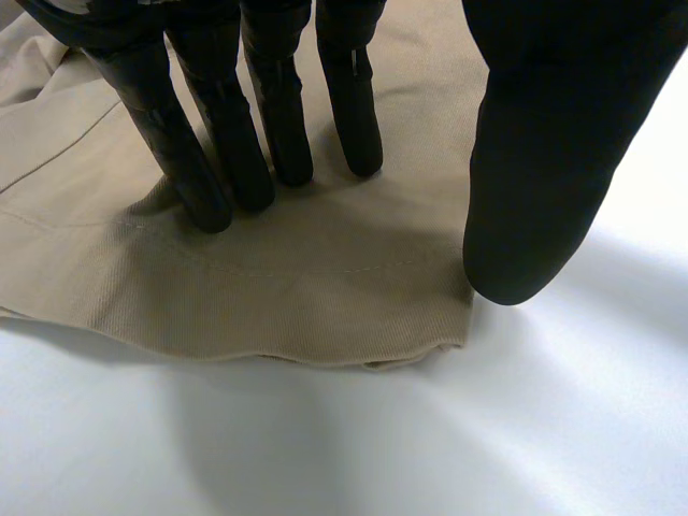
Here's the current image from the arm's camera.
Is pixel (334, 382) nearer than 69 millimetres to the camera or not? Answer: no
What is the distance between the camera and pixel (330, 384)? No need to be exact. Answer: approx. 145 millimetres
